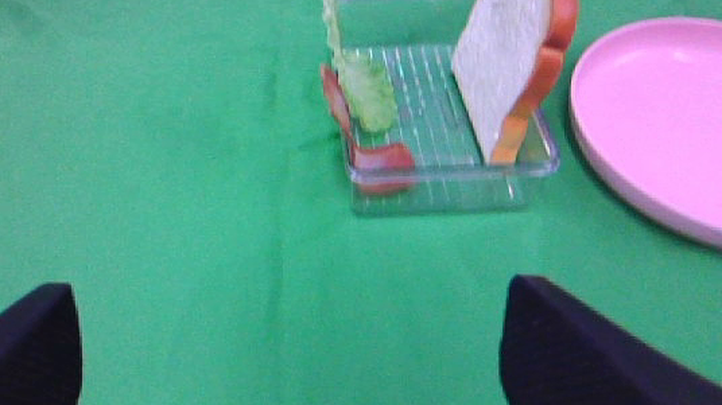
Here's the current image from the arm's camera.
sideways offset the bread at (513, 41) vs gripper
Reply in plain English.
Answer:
The TCP must translate sideways to align with the bread at (513, 41), by 0.152 m right.
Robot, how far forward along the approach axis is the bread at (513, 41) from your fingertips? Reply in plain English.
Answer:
The bread at (513, 41) lies ahead of the gripper tips, along the gripper axis, by 0.329 m.
